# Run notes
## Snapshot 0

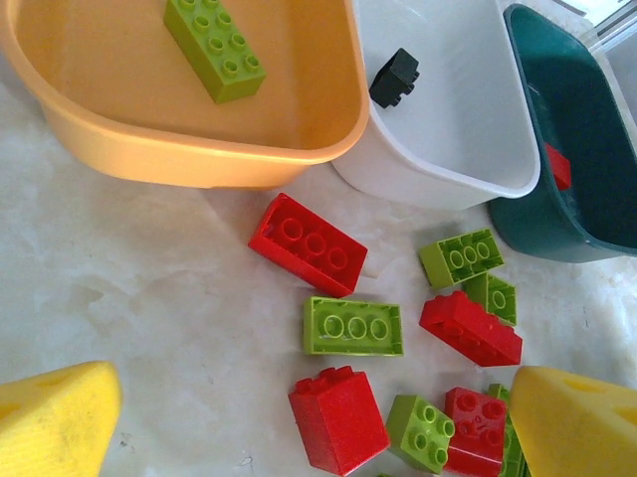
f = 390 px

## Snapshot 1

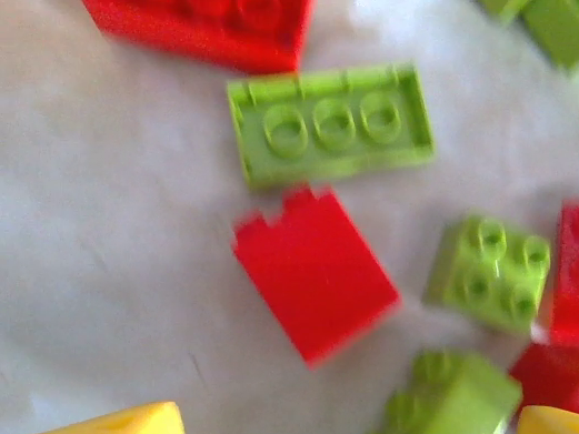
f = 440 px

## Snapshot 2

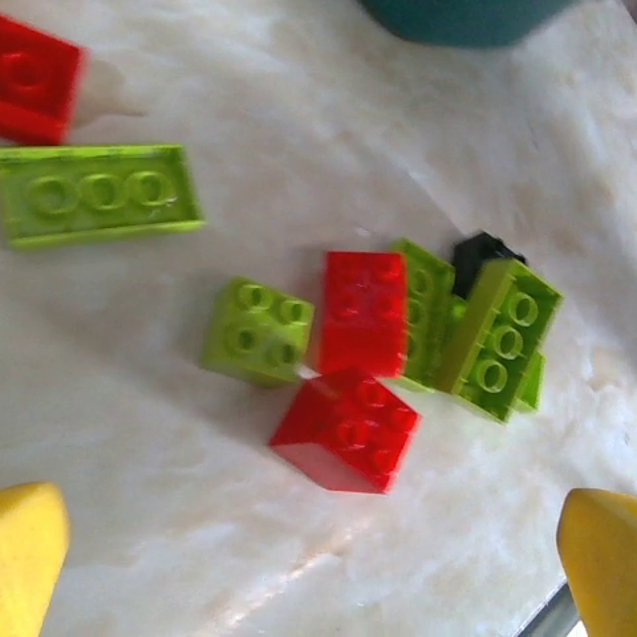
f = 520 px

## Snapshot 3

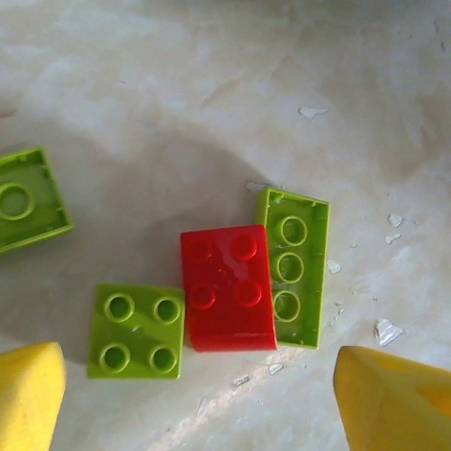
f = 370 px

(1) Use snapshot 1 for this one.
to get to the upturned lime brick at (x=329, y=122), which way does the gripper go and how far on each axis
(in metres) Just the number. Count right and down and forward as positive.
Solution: (-0.007, -0.052, 0.081)
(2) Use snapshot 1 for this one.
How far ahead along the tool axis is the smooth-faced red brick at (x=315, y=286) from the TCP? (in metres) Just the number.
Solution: 0.034
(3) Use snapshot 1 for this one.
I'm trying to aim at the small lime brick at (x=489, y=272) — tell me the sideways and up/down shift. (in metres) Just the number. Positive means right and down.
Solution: (0.044, -0.010)
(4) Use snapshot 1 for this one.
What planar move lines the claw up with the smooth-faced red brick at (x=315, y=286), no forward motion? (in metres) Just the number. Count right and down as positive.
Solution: (-0.009, -0.016)
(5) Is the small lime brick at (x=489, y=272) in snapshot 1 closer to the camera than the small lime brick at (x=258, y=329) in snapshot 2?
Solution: yes
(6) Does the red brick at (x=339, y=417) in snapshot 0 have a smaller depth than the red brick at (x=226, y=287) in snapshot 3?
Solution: no
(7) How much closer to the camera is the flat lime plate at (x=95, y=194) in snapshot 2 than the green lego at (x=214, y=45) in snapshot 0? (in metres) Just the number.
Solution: 0.056
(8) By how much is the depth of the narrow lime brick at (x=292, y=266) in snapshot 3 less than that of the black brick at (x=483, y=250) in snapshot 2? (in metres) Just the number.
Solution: 0.093
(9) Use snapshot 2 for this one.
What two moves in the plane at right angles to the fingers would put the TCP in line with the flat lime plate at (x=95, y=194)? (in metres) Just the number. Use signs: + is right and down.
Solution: (-0.074, -0.034)
